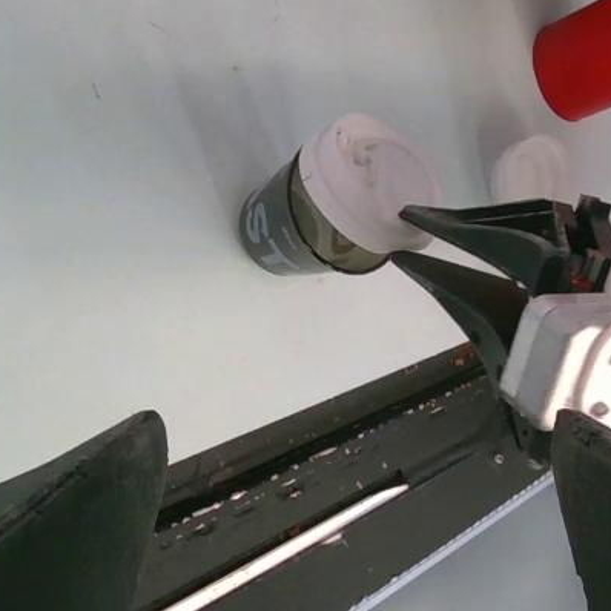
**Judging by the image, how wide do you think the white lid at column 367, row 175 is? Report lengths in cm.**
around 8.2 centimetres

